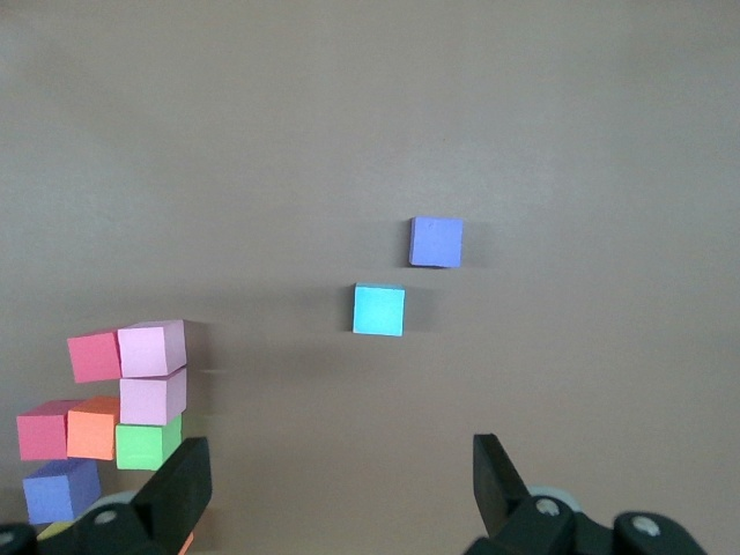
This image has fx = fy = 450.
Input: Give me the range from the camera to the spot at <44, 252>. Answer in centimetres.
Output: ~61 cm.
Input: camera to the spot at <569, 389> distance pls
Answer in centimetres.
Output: ~62 cm.
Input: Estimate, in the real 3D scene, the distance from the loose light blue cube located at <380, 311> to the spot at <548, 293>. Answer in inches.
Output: ~9 in.
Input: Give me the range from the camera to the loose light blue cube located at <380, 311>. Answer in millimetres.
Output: ~556 mm.
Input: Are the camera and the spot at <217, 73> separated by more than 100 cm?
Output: Nope.
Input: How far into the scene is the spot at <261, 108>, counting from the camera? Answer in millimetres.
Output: ~593 mm.
